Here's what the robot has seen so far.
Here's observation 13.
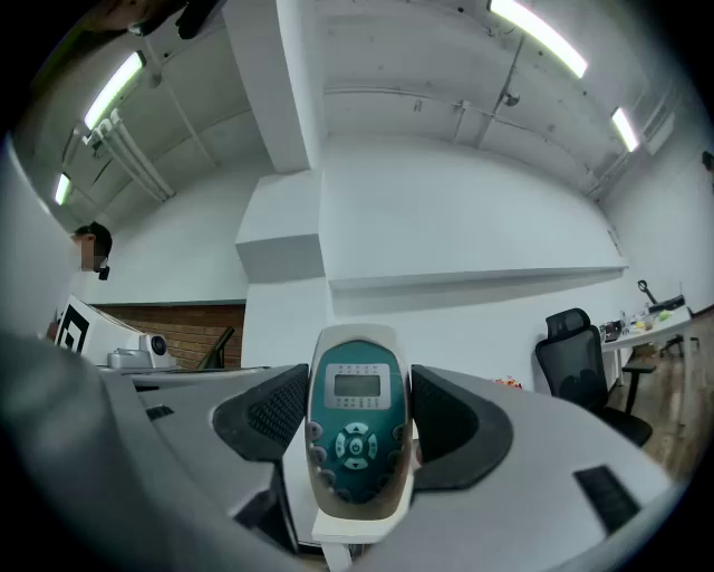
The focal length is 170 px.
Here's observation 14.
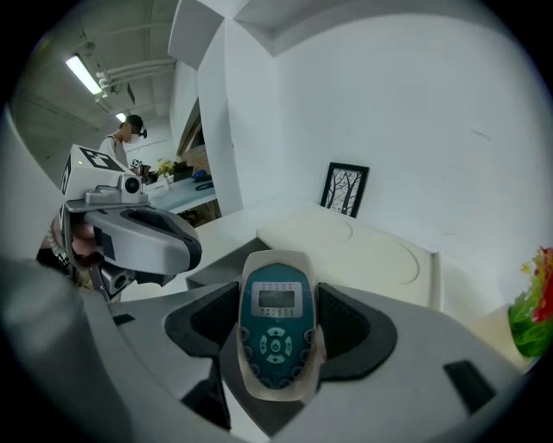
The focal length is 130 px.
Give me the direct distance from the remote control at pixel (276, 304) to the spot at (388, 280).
12.3 cm
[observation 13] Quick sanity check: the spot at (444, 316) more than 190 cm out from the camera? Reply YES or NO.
NO
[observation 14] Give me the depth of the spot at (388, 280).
11.0 cm
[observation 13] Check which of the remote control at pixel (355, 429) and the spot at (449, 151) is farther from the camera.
the spot at (449, 151)
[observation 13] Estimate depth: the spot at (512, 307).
87.4 cm
